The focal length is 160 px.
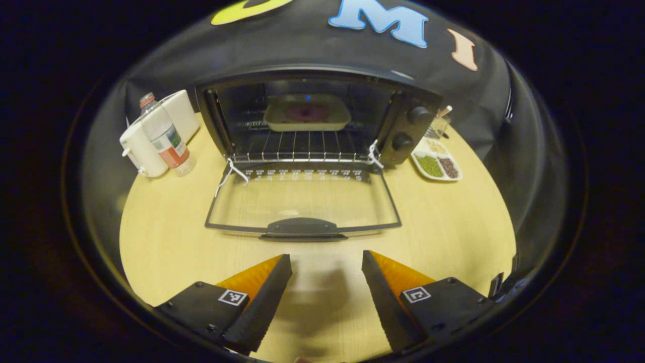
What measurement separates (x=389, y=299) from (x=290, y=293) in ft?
0.519

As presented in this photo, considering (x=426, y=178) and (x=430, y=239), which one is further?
(x=426, y=178)

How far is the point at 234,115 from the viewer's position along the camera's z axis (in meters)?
0.222

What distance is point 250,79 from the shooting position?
0.140 meters

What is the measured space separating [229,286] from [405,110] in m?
0.300

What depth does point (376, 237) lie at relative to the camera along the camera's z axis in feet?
0.749

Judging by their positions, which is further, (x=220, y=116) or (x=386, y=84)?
(x=220, y=116)

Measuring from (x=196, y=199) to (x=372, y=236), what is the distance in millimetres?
328

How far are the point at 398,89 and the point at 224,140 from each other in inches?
11.13

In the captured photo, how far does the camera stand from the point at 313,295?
168 millimetres

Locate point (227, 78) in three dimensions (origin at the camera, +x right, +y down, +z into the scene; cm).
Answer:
(-11.8, -14.8, 13.0)

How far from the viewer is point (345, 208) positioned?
0.255 metres

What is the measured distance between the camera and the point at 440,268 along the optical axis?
0.190 metres

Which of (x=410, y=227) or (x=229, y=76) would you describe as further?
(x=410, y=227)

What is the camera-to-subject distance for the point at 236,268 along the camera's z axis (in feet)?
0.586

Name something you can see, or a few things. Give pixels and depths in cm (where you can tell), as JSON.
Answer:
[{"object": "table", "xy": [443, 222], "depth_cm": 24.9}, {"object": "electric oven", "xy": [312, 118]}]

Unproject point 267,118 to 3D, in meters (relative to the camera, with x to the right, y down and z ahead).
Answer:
(-0.104, -0.142, 0.269)

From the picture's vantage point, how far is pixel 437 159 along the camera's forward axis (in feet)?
1.124
